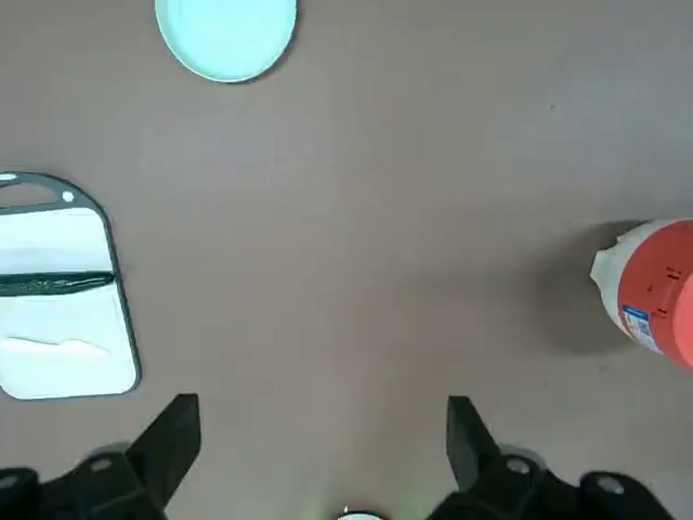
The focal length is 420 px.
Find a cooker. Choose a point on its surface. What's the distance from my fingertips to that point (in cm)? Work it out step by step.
Where the fingertips would meet: pixel (326, 402), depth ≈ 15.6 cm
Cooker: pixel (656, 302), depth ≈ 45.9 cm
Forward = object depth - fingertip depth = 45.9 - 15.6 = 30.3 cm
Right of the fingertips ≈ 34.9 cm
Down from the fingertips ≈ -1.0 cm
Total distance = √(forward² + right² + down²) = √(30.3² + 34.9² + (-1.0)²) = 46.2 cm
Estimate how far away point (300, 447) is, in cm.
69.9
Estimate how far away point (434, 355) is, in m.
0.651
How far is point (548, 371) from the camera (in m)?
0.646
